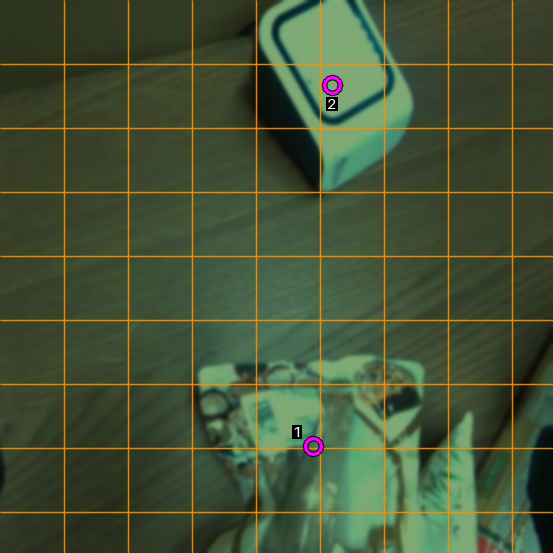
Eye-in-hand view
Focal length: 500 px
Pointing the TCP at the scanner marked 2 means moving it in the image up.
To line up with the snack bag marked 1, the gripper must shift right.
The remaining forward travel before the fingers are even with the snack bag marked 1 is 0.16 meters.
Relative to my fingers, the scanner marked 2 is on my right.
